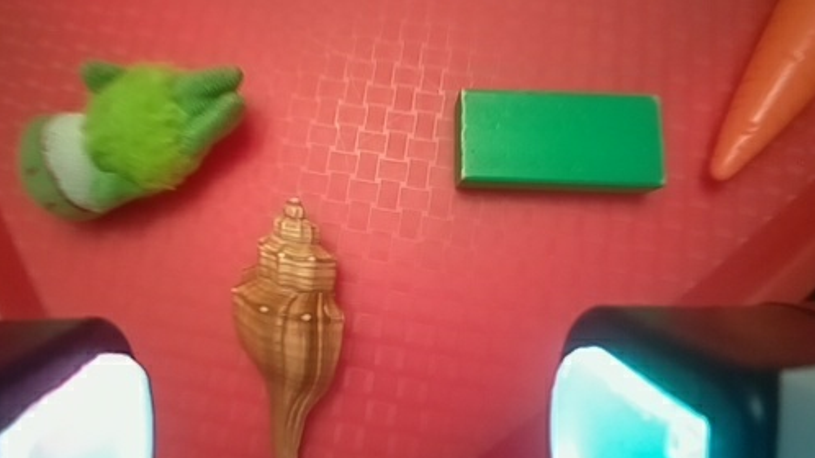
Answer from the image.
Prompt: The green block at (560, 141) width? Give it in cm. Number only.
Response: 3.0

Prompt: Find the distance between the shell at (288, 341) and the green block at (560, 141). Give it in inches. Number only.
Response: 3.8

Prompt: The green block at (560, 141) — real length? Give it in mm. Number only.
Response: 62

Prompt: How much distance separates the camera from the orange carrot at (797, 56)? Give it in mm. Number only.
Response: 157

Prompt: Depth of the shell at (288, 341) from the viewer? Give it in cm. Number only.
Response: 14.1

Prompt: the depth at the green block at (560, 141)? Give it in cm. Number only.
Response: 16.1

